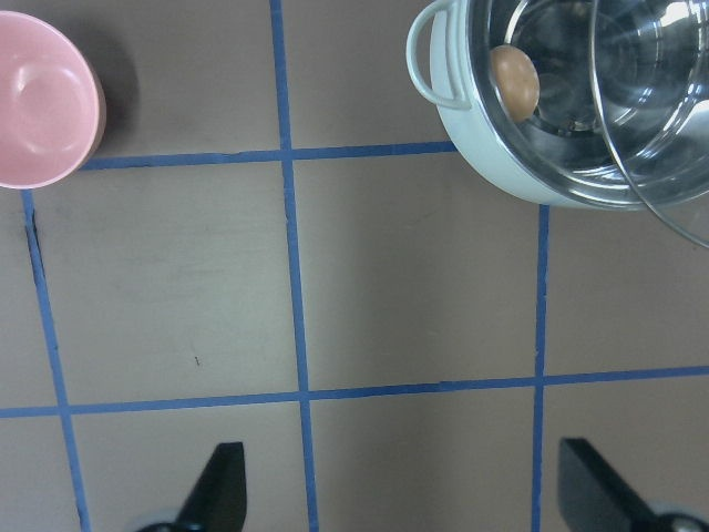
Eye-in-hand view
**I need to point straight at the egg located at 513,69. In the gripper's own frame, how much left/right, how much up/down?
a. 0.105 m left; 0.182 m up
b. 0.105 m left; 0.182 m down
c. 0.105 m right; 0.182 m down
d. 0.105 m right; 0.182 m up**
d

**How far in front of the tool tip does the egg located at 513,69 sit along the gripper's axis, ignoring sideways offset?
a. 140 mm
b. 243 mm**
b

